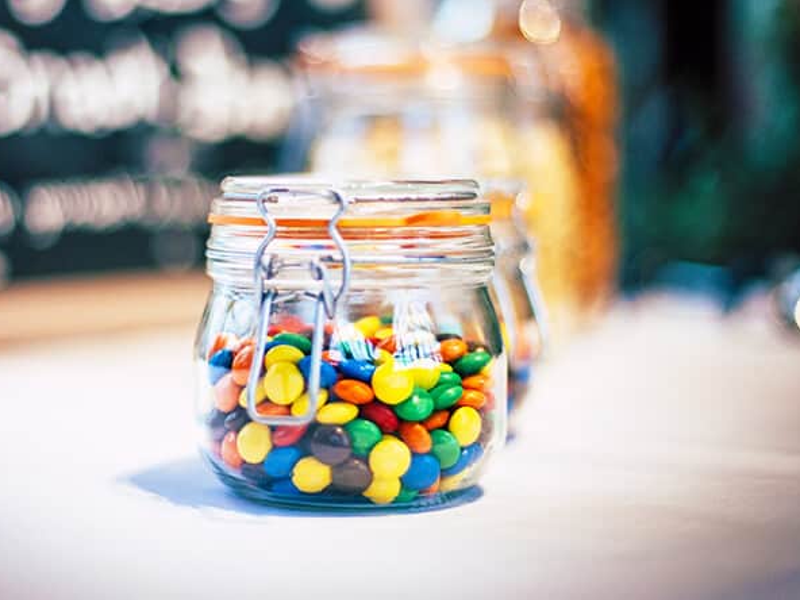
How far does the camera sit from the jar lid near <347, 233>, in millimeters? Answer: 646
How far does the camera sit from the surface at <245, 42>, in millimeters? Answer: 1145
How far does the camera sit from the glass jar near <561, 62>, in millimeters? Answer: 1020
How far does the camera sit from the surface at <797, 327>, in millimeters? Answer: 1042
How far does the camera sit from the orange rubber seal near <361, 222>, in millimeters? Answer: 642
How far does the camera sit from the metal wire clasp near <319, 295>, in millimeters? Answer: 636
